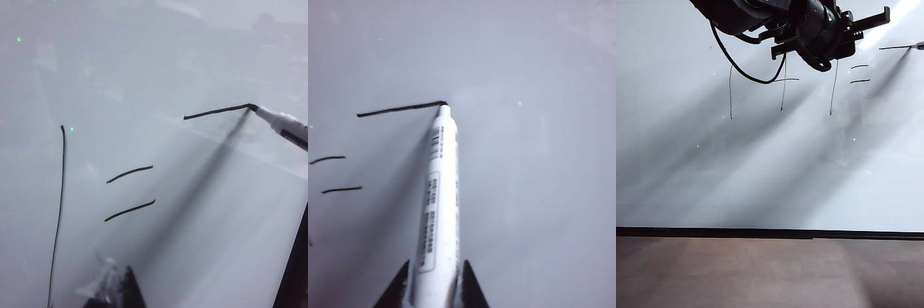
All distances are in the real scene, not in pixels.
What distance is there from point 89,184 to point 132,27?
0.089 metres

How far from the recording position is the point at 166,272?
9.77 inches

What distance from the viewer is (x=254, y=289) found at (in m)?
0.347

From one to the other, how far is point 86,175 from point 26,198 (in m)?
0.034

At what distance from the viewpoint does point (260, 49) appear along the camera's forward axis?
213 mm

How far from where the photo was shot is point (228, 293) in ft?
1.042

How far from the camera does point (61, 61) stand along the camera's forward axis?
145 mm

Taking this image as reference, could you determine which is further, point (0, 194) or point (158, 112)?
point (158, 112)

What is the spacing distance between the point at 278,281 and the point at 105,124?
323 mm

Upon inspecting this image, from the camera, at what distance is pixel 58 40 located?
0.141 metres

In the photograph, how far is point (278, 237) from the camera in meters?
0.331

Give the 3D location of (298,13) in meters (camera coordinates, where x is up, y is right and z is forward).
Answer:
(0.101, 0.103, 0.221)

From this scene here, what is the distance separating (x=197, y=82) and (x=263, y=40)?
6.0cm

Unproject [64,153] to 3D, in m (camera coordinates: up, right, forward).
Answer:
(0.000, -0.048, 0.162)

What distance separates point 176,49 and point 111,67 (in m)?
0.042

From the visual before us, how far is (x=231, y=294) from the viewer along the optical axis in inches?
12.64

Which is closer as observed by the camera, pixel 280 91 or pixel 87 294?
pixel 87 294

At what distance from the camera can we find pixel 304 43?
0.775ft

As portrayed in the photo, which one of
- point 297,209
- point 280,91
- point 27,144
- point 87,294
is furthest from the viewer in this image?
point 297,209

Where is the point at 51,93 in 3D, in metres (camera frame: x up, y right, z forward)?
(0.030, -0.050, 0.147)

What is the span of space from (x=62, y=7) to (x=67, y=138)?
0.062m

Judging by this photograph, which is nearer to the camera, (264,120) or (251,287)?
(264,120)

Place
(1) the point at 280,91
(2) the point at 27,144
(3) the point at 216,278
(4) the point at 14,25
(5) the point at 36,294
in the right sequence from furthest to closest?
(3) the point at 216,278 → (1) the point at 280,91 → (5) the point at 36,294 → (2) the point at 27,144 → (4) the point at 14,25
